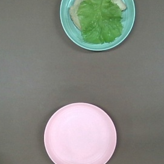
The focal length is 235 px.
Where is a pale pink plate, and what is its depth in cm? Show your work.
Location: (81, 137)
Edges: (44, 138), (116, 138)
Span in pixels = 116 − 44 = 72 px
Actual span ≈ 20.1 cm
Distance from the camera = focal length × actual span ÷ span in pixels = 235 × 20.1 ÷ 72 = 65.6 cm
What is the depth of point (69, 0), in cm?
62.2
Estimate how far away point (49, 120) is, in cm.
64.3
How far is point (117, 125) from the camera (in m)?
0.671
